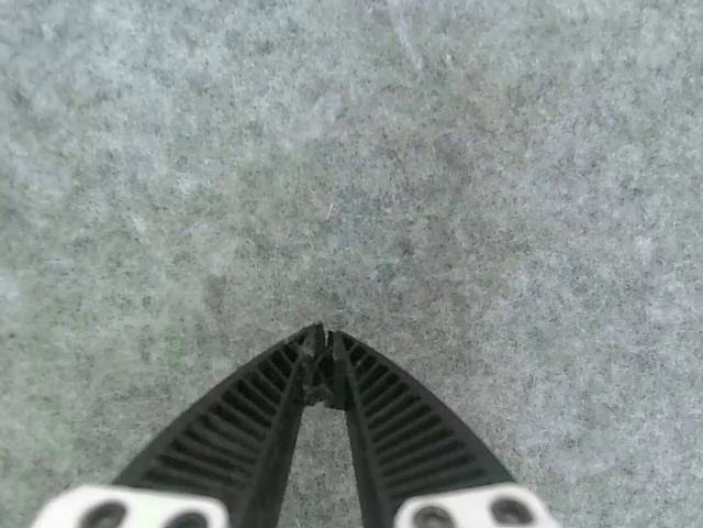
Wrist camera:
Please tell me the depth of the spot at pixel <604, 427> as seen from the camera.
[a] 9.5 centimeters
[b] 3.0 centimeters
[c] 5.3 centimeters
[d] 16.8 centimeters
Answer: [d] 16.8 centimeters
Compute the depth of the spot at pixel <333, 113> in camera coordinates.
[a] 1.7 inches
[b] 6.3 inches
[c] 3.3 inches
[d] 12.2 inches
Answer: [b] 6.3 inches
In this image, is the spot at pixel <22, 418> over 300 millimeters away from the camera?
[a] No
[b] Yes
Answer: [a] No
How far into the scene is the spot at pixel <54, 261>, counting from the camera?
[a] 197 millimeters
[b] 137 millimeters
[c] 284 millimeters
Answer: [b] 137 millimeters
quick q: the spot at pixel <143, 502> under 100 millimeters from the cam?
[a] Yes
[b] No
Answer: [a] Yes
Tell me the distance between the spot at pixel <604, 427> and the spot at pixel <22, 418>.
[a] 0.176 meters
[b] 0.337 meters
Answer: [a] 0.176 meters
